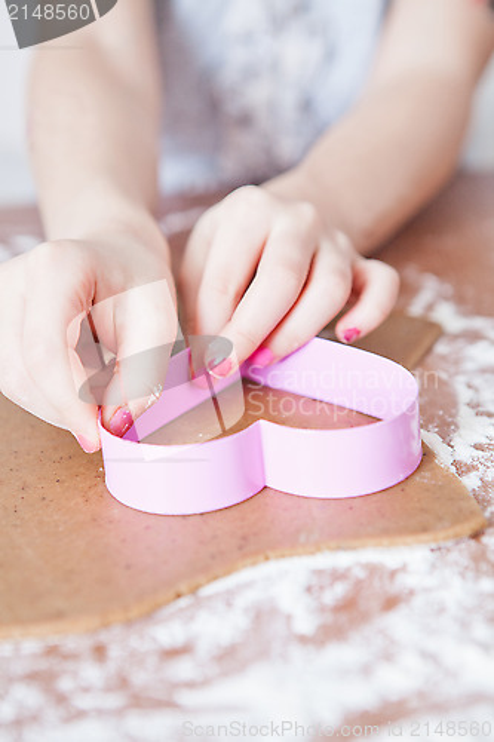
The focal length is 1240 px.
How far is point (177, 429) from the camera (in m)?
0.425
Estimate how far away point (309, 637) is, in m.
0.346
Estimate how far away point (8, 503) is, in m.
0.399
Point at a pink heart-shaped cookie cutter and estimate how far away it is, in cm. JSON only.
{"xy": [272, 440], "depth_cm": 39.5}
